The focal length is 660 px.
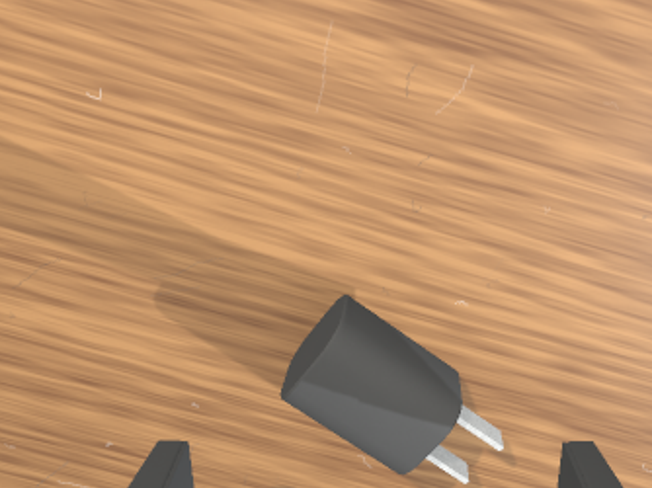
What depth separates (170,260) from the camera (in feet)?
0.530

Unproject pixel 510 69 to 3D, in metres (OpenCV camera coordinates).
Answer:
(0.039, -0.036, 0.136)

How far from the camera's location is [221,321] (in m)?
0.166

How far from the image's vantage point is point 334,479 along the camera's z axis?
18.0 centimetres

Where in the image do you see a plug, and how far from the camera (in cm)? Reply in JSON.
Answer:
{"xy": [381, 391], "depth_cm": 14.0}

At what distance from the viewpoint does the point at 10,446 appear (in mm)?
188

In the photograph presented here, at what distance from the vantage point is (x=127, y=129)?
0.151 m

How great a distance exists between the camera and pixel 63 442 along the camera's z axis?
186 millimetres

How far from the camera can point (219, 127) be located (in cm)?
14.8

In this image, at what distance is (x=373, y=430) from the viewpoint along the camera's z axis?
0.143m
